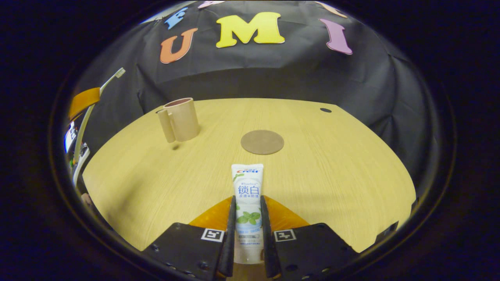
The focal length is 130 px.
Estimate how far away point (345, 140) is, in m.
0.262
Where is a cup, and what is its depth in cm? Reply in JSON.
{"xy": [183, 119], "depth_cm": 23.4}
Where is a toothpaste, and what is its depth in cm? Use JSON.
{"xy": [247, 195], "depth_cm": 12.9}
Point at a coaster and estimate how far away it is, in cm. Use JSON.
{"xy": [262, 142], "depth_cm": 26.1}
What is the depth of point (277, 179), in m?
0.177
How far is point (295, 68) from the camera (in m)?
0.443
